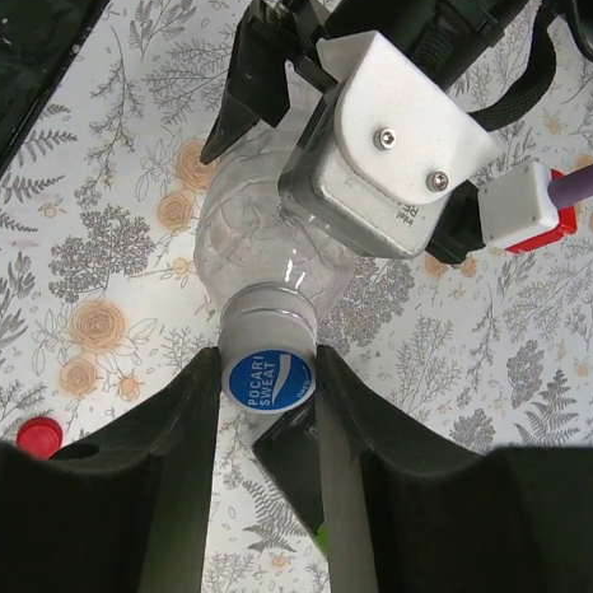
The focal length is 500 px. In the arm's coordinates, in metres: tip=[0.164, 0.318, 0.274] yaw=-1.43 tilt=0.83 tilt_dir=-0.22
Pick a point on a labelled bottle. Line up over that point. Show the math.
Labelled bottle: at (274, 271)
Spot straight below the gripper: (268, 357)
Offset right in the picture: about 0.009 m
Offset up in the picture: about 0.025 m
Picture right, in the arm's axes = (cos(yaw), sin(yaw)) = (cos(-1.43), sin(-1.43)) = (0.140, -0.990)
Picture up, in the arm's axes = (-sin(yaw), cos(yaw)) = (0.990, 0.140)
Move = offset right * picture right + offset up * picture up = 0.009 * (0.140, -0.990) + 0.025 * (0.990, 0.140) = (0.026, -0.005) m
New position = tip + move = (0.164, 0.318) + (0.026, -0.005) = (0.190, 0.313) m
Distance to move = sqrt(0.026^2 + (-0.005)^2) = 0.026 m
Already lined up (within 0.02 m)? 0.026 >= 0.02, so no
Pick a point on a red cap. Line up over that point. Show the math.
Red cap: at (38, 434)
Spot straight below the gripper: (268, 357)
Offset right in the picture: about -0.089 m
Offset up in the picture: about -0.109 m
Picture right, in the arm's axes = (cos(yaw), sin(yaw)) = (cos(-1.43), sin(-1.43)) = (0.140, -0.990)
Picture up, in the arm's axes = (-sin(yaw), cos(yaw)) = (0.990, 0.140)
Move = offset right * picture right + offset up * picture up = -0.089 * (0.140, -0.990) + (-0.109) * (0.990, 0.140) = (-0.120, 0.073) m
New position = tip + move = (0.164, 0.318) + (-0.120, 0.073) = (0.044, 0.391) m
Distance to move = sqrt((-0.120)^2 + 0.073^2) = 0.140 m
Already lined up (within 0.02 m)? 0.140 >= 0.02, so no
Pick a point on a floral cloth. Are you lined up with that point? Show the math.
Floral cloth: at (70, 307)
Spot straight below the gripper: (268, 357)
Offset right in the picture: about -0.063 m
Offset up in the picture: about -0.015 m (measured in the arm's xy plane; from this camera angle, the point appears above the landing spot)
Picture right, in the arm's axes = (cos(yaw), sin(yaw)) = (cos(-1.43), sin(-1.43)) = (0.140, -0.990)
Picture up, in the arm's axes = (-sin(yaw), cos(yaw)) = (0.990, 0.140)
Move = offset right * picture right + offset up * picture up = -0.063 * (0.140, -0.990) + (-0.015) * (0.990, 0.140) = (-0.024, 0.060) m
New position = tip + move = (0.164, 0.318) + (-0.024, 0.060) = (0.140, 0.378) m
Distance to move = sqrt((-0.024)^2 + 0.060^2) = 0.065 m
Lined up (within 0.02 m)? 0.065 >= 0.02, so no
